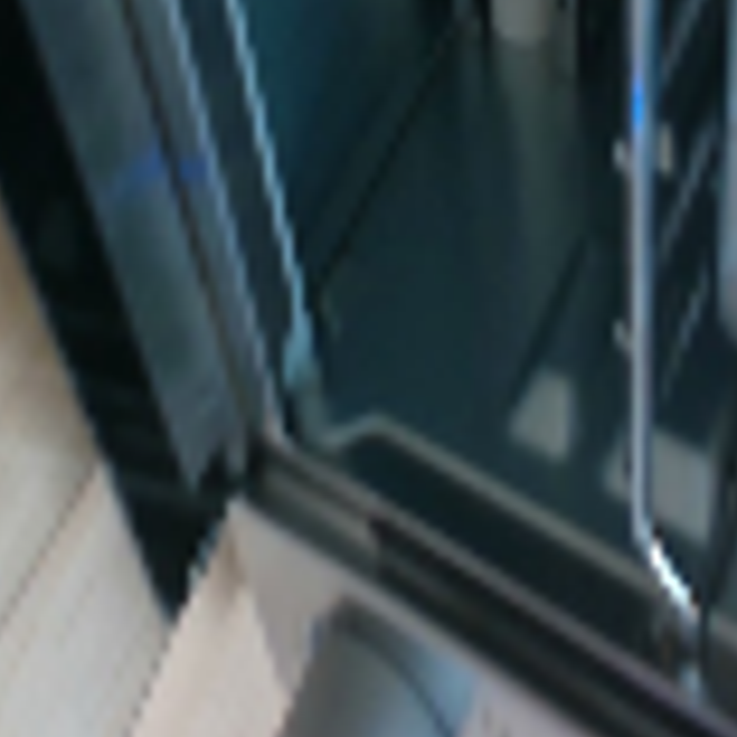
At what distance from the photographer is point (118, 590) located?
247 millimetres

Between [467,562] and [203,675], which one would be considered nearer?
[467,562]

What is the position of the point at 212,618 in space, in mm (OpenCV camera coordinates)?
(-37, 45, 282)

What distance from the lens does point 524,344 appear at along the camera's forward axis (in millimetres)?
219

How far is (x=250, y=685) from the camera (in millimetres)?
305

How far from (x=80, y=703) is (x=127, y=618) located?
0.63 inches

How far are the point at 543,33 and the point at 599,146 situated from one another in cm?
2.6

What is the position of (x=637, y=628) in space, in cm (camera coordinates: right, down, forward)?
(4.5, 3.2, 19.5)

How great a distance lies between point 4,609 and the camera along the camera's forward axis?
0.716 ft

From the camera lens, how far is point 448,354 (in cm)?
22.1

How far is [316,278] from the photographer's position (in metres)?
0.231

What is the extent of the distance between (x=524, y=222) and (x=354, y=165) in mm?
37

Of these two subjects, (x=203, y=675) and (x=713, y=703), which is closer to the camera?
(x=713, y=703)

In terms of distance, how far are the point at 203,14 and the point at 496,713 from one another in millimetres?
105

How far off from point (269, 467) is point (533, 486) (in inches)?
2.05

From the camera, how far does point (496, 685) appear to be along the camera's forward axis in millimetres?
206

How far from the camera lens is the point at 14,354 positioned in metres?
0.205

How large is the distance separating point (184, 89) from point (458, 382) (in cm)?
6.9

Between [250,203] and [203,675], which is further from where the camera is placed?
[203,675]

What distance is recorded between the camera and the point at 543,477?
0.208 meters

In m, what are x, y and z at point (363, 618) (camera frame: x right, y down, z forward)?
(-0.001, 0.036, 0.222)
